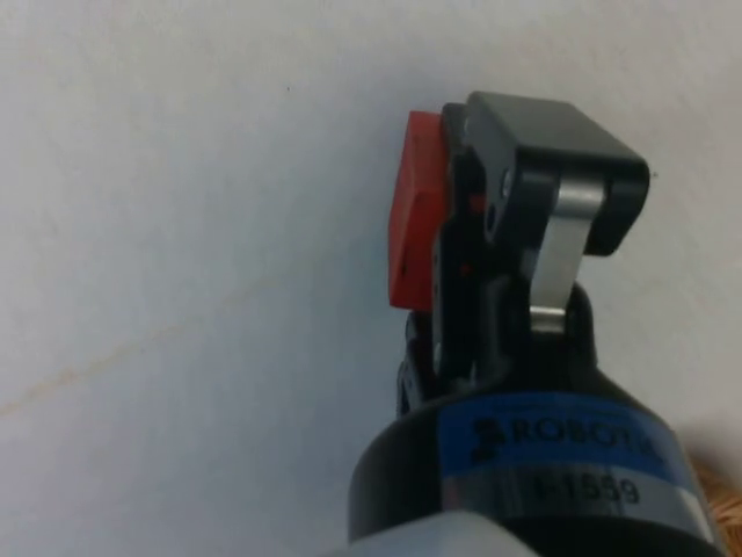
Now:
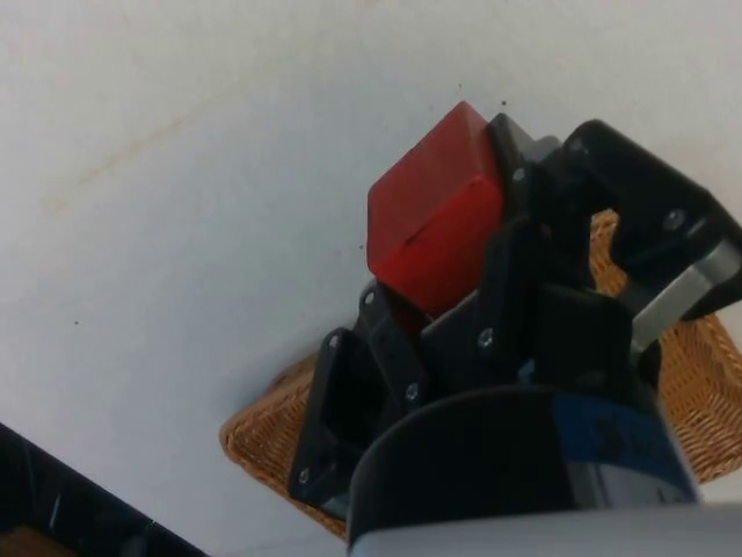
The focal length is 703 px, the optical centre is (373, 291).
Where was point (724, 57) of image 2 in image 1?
out of view
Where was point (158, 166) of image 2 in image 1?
[96, 402]
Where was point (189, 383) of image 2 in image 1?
out of view
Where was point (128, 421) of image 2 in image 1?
out of view
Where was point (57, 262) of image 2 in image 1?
out of view
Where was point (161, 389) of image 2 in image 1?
out of view
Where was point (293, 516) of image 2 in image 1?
out of view
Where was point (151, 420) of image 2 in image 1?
out of view
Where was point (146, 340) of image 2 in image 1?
out of view
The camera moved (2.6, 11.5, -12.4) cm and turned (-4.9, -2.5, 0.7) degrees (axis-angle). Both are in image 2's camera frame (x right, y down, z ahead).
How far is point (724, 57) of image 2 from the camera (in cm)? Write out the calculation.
In image 1: out of view, so can't triangulate
Estimated depth: about 43.5 cm
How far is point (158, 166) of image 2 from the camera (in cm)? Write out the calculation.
In image 1: (96, 402)
Lens distortion: small
With the camera's turn undone = (96, 402) rotated by (4.9, 2.5, -0.7) degrees = (134, 343)
Shift in y = 343 - 166 = 177 px
Pixels from centre = 343 - 291 = 52 px
Depth = (focal length * move down - pixels from centre * move ahead) / shift = (703 * 11.5 - 52 * (-12.4)) / 177 = (8084.5 - (-644.8)) / 177 = 8729.3 / 177 = 49.3 cm
